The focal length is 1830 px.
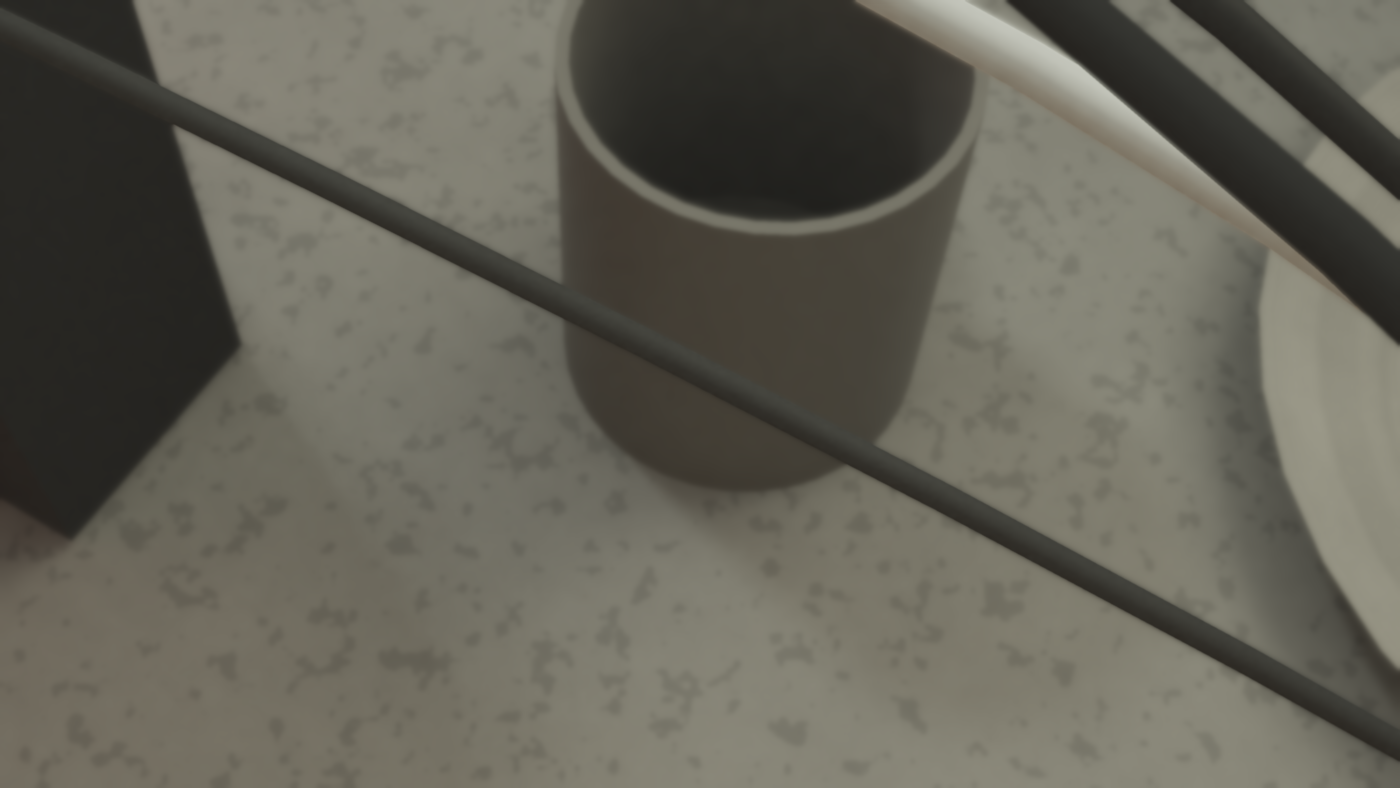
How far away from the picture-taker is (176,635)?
41.8 cm

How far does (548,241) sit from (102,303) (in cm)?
12.6

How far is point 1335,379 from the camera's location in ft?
1.471

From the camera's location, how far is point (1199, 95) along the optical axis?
0.390ft

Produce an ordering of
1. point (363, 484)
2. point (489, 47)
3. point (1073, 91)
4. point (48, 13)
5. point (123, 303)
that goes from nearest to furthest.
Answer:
point (1073, 91), point (48, 13), point (123, 303), point (363, 484), point (489, 47)

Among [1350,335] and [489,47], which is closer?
[1350,335]

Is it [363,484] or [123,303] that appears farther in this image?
[363,484]

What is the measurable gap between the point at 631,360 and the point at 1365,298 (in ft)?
0.977

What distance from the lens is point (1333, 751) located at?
0.416 metres

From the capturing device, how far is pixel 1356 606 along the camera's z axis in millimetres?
409

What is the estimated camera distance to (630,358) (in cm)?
40.9

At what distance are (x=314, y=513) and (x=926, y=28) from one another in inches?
11.17

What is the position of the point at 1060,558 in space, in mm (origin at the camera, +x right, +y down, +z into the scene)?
(36, 17, 185)

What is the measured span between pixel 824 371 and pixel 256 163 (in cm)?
22.9

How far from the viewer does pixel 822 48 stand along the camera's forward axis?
1.411ft

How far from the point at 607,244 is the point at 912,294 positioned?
0.222 ft

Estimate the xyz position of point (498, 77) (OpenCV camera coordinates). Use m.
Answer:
(-0.056, -0.087, 0.507)

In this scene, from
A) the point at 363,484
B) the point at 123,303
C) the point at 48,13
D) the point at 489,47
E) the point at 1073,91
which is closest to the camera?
the point at 1073,91

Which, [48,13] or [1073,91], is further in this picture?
[48,13]

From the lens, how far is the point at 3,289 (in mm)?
357

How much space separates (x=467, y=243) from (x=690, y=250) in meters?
0.182

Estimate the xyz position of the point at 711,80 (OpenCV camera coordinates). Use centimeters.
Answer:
(0.3, -7.6, 44.3)

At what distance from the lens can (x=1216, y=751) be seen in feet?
1.361
